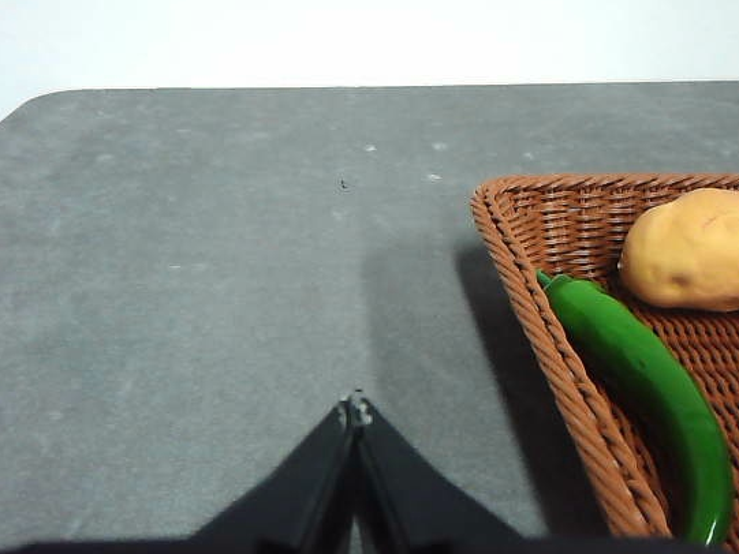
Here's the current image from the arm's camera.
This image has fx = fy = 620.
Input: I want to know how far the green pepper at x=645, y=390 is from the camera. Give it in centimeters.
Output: About 26.0 cm.
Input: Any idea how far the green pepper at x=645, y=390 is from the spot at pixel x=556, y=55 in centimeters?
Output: 56.3 cm
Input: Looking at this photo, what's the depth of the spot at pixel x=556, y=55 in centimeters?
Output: Roughly 72.5 cm from the viewpoint.
